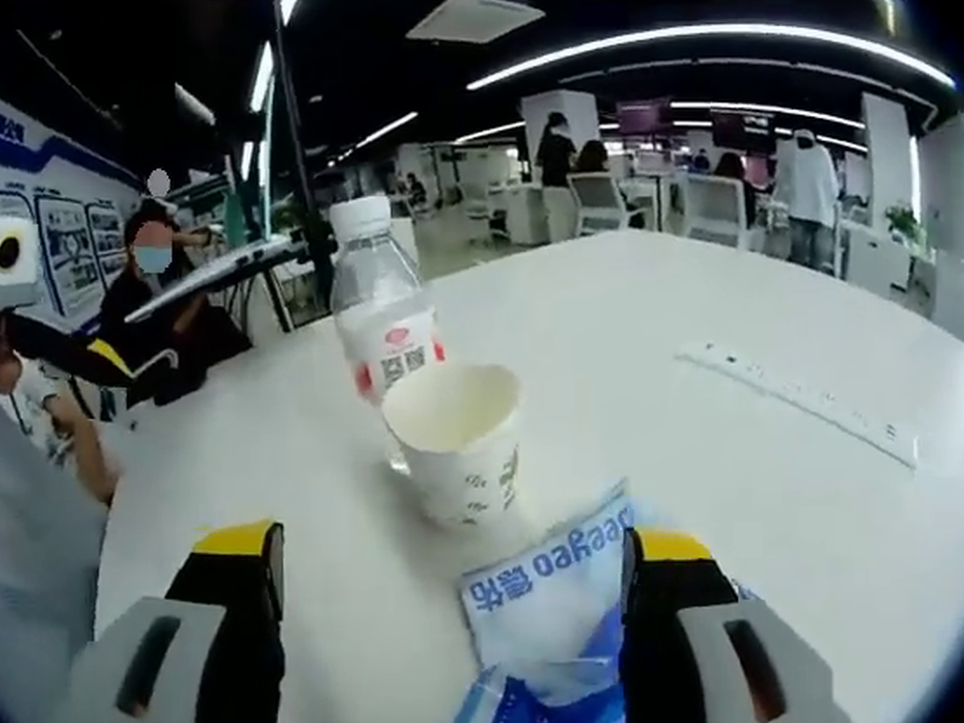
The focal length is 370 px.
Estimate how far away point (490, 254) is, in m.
3.989
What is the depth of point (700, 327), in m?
0.347
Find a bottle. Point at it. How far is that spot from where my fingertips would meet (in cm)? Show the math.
Where the fingertips would meet: at (479, 518), depth ≈ 12.8 cm
Bottle: at (384, 311), depth ≈ 18.7 cm
Forward = object depth − fingertip depth = 18.7 − 12.8 = 5.9 cm
Right of the fingertips ≈ -4.5 cm
Down from the fingertips ≈ -8.5 cm
Total distance = √(forward² + right² + down²) = √(5.9² + (-4.5)² + (-8.5)²) = 11.3 cm
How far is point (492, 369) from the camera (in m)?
0.192
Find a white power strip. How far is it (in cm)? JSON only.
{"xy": [728, 364], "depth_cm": 27.8}
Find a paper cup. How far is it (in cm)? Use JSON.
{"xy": [450, 414], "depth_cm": 17.3}
